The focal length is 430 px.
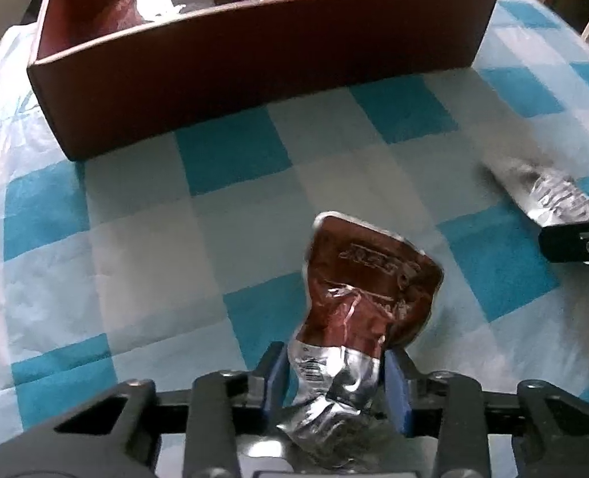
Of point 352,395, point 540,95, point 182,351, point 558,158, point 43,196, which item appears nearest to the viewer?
point 352,395

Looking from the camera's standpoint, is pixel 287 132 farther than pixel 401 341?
Yes

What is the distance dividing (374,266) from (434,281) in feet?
0.08

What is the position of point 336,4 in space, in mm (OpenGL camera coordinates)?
(20, 124, -200)

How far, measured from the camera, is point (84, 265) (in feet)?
0.61

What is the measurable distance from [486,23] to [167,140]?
22.1 centimetres

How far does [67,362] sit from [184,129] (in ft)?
0.45

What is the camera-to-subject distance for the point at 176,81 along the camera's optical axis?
205 mm

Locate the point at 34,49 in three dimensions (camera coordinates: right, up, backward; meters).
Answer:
(-0.131, 0.094, -0.167)

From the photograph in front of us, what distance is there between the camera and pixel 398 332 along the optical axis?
14.4 centimetres

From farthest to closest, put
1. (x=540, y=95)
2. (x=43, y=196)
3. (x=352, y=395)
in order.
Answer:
(x=540, y=95) > (x=43, y=196) > (x=352, y=395)

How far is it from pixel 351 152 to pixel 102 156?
0.14 m

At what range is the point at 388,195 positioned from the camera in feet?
0.69

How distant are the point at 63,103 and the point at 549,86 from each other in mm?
329

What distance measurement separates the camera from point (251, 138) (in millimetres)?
227

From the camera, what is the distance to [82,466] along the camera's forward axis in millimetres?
58

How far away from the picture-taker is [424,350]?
0.17 m

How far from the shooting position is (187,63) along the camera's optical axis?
0.20 meters

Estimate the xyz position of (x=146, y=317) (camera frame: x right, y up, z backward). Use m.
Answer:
(-0.065, -0.034, -0.175)

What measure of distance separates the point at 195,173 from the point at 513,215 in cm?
17.1

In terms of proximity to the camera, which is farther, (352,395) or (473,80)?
(473,80)

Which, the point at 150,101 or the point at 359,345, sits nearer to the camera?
the point at 359,345

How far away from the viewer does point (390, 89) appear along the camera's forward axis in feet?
0.83
